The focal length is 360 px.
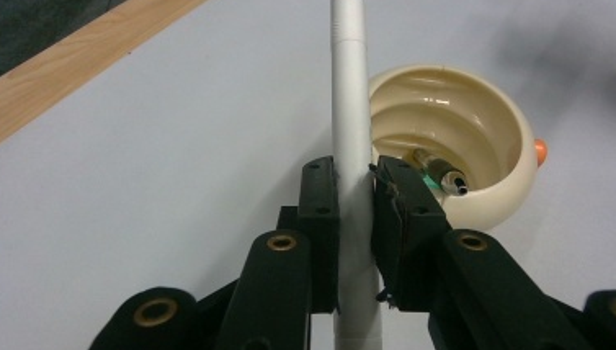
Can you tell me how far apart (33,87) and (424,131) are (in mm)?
361

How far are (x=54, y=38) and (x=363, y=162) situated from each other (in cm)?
160.7

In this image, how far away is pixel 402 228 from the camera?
0.07 meters

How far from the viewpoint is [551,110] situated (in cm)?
30.5

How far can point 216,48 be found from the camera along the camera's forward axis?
34.6 centimetres

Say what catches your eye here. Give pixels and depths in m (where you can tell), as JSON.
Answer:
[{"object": "white marker pen", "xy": [350, 94], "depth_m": 0.096}, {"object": "green band", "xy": [432, 182]}, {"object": "desk", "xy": [139, 143], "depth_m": 0.290}]

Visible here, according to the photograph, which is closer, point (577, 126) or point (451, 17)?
point (577, 126)

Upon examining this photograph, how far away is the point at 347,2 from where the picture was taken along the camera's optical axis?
107mm

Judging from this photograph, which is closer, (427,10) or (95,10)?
(427,10)

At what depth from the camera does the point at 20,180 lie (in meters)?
0.27

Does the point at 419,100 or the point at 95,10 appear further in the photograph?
the point at 95,10

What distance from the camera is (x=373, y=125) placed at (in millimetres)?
231

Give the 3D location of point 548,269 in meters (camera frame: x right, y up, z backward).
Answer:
(0.165, -0.064, -0.235)

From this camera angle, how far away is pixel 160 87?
321 millimetres

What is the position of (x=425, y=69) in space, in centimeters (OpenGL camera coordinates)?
(6.6, 5.9, -19.7)

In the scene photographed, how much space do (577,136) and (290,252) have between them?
1.068 ft

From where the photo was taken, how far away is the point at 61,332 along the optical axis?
220 mm
